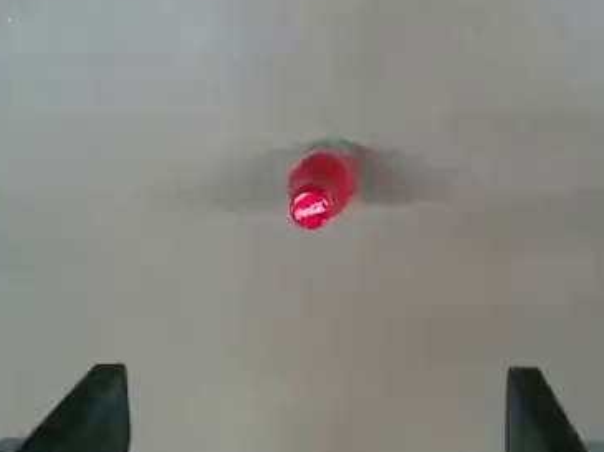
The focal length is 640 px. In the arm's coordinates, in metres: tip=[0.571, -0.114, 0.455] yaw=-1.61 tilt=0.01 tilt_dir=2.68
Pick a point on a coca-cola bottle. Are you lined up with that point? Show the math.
Coca-cola bottle: pixel (316, 189)
Where the gripper would land: (357, 156)
Gap right in the picture ≈ -0.025 m
Gap up in the picture ≈ -0.004 m
Picture right, in the arm's axes = (cos(yaw), sin(yaw)) = (cos(-1.61), sin(-1.61)) = (-0.039, -0.999)
Picture up, in the arm's axes = (-sin(yaw), cos(yaw)) = (0.999, -0.039)
Move = gap right × picture right + gap up × picture up = -0.025 × (-0.039, -0.999) + (-0.004) × (0.999, -0.039) = (-0.003, 0.025) m
Goal = tip + move = (0.571, -0.114) + (-0.003, 0.025) = (0.568, -0.089) m
Length of the move = √((-0.003)² + 0.025²) = 0.025 m
Lined up (within 0.02 m)? 0.025 ≥ 0.02, so no
